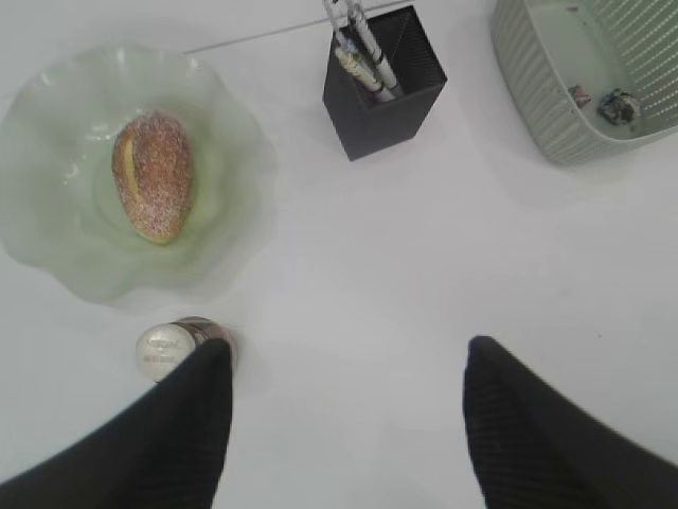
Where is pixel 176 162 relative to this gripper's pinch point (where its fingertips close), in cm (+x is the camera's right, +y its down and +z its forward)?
(-13.6, -9.3, 30.7)

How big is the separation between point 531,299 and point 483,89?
0.220 m

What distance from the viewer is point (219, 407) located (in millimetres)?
107

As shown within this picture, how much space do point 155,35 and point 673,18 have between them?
0.501 m

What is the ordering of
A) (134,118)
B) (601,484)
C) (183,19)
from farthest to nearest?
1. (183,19)
2. (134,118)
3. (601,484)

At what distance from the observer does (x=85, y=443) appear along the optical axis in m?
0.077

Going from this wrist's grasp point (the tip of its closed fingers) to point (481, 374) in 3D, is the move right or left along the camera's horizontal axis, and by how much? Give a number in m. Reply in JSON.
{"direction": "right", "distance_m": 0.027}

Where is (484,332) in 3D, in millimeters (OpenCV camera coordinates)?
(135, 88, 486)

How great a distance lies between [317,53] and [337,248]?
205 millimetres

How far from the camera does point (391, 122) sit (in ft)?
1.484

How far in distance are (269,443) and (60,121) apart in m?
0.332

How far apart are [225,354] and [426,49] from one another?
0.382 m

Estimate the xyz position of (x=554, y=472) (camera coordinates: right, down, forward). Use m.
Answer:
(0.031, 0.033, 0.075)

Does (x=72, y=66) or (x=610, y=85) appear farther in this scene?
(x=610, y=85)

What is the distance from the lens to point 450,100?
538 millimetres

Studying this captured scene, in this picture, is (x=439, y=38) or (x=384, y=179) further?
(x=439, y=38)

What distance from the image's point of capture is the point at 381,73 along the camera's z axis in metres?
0.453

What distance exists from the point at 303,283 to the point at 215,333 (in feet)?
0.391

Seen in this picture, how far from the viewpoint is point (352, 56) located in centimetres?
40.5

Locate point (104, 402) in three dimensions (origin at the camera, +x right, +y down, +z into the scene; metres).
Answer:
(-0.197, 0.138, 0.439)

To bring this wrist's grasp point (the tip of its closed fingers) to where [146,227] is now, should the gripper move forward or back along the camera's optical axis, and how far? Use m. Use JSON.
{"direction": "forward", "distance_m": 0.313}

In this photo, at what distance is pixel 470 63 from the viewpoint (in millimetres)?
551

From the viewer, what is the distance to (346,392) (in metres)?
0.460

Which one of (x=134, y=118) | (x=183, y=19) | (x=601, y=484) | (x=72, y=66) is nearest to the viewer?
(x=601, y=484)

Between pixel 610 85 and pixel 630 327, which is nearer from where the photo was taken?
pixel 630 327

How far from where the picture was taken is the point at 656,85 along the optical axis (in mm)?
529

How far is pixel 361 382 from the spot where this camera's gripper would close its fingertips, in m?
0.357
